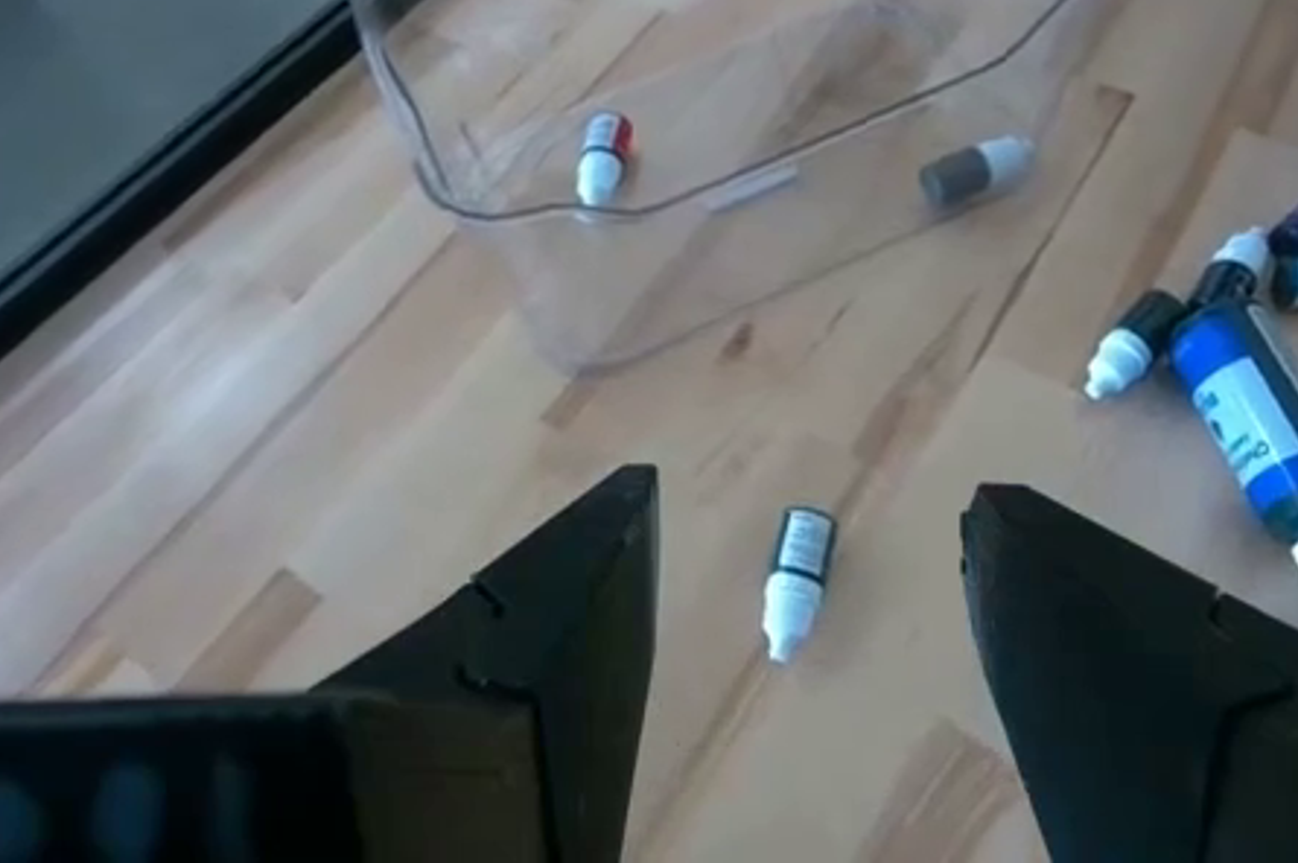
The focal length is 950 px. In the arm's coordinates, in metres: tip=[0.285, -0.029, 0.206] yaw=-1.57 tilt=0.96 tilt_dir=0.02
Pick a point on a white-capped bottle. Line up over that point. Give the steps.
White-capped bottle: pixel (806, 529)
Going straight down, the gripper lands at: (786, 814)
Offset right in the picture: about 0.009 m
Offset up in the picture: about 0.082 m
Picture right, in the arm's axes = (cos(yaw), sin(yaw)) = (cos(-1.57), sin(-1.57)) = (0.001, -1.000)
Picture up, in the arm's axes = (-sin(yaw), cos(yaw)) = (1.000, 0.001)
Move = offset right * picture right + offset up * picture up = 0.009 * (0.001, -1.000) + 0.082 * (1.000, 0.001) = (0.082, -0.009) m
New position = tip + move = (0.285, -0.029) + (0.082, -0.009) = (0.367, -0.038) m
Distance to move = sqrt(0.082^2 + (-0.009)^2) = 0.082 m
Lined up already (within 0.02 m)? 0.082 >= 0.02, so no
